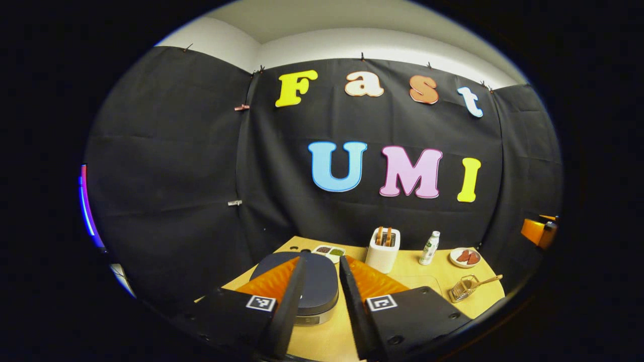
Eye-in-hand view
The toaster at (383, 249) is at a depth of 56 centimeters.
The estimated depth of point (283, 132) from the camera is 97 centimeters.
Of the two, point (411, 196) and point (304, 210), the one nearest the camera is point (411, 196).
